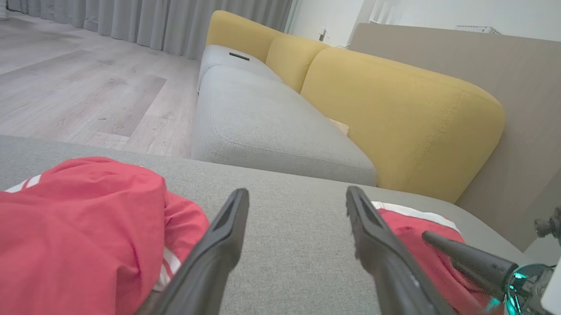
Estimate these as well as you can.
Query: Depth to the yellow backrest at x=404, y=121, please. (Unit: centimetres)
Result: 81.0
Query: How far back from the lens is the spot at x=49, y=218 (centimetres)?
Result: 16.7
Query: Does the spot at x=333, y=57 fall at a range of less than 270 centimetres from the camera?
Result: yep
Query: How far is the spot at x=484, y=300 from the yellow backrest at x=404, y=121 (centimetres)?
Result: 67.2
Query: What's the additional depth of the spot at x=337, y=61 compared with the spot at x=484, y=300 (centimetres)?
Result: 110.8
Query: How far does the camera sit from the spot at x=146, y=124 (centimetres)?
Result: 131.2
